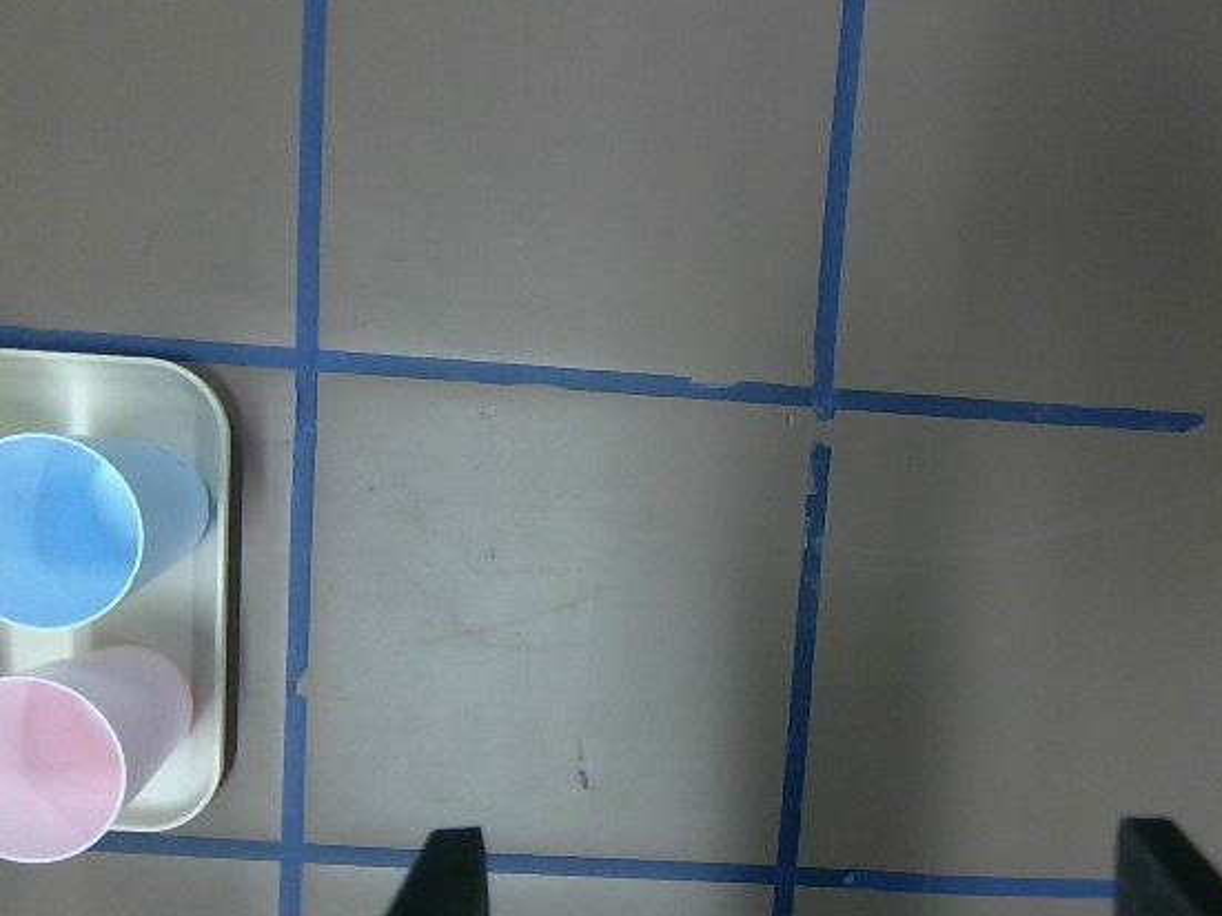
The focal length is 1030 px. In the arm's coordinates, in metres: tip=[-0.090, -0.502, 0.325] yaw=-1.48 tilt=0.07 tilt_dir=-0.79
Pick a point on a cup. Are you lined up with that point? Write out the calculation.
Cup: at (92, 721)
Where the gripper would land: (710, 548)
Error right in the picture ~ -0.261 m
Error up in the picture ~ -0.059 m
Picture right, in the arm's axes = (cos(yaw), sin(yaw)) = (cos(-1.48), sin(-1.48)) = (0.091, -0.996)
Picture up, in the arm's axes = (-sin(yaw), cos(yaw)) = (0.996, 0.091)
Move = error right * picture right + error up * picture up = -0.261 * (0.091, -0.996) + (-0.059) * (0.996, 0.091) = (-0.083, 0.255) m
Target = tip + move = (-0.090, -0.502) + (-0.083, 0.255) = (-0.173, -0.247) m
Distance to move = sqrt((-0.083)**2 + 0.255**2) = 0.268 m
Lined up (within 0.02 m)? 0.268 >= 0.02, so no
